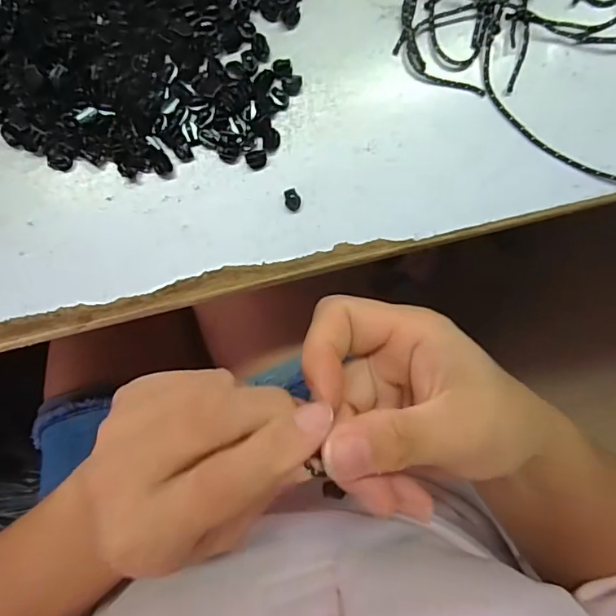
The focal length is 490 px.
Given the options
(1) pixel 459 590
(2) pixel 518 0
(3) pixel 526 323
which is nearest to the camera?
(1) pixel 459 590

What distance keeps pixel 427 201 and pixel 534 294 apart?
3.470ft

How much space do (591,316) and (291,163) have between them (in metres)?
1.143

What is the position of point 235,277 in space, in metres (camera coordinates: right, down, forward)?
(-0.034, -0.015, 0.233)

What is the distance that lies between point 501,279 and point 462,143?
3.351 feet

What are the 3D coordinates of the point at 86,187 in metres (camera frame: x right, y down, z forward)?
(-0.102, -0.056, 0.226)

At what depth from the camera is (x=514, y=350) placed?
122.0 cm

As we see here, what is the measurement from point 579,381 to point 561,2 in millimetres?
1159

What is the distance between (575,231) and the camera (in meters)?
1.100

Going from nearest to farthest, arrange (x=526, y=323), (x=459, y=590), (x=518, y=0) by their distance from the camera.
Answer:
(x=459, y=590) < (x=518, y=0) < (x=526, y=323)

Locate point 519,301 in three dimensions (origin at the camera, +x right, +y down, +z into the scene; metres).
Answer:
(0.512, -0.015, 1.186)

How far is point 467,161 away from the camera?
0.234 m

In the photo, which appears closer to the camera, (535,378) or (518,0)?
(518,0)

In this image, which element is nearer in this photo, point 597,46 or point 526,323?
point 597,46

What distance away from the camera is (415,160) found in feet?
0.765

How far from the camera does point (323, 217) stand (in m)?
0.232

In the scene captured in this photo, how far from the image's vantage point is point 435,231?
0.769ft

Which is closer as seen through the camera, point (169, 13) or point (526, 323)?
point (169, 13)

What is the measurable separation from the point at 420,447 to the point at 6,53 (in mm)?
239

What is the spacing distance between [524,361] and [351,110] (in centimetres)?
115.0

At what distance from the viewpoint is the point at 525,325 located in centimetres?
120.3

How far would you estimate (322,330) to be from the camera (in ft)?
0.578

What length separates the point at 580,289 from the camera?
44.86 inches
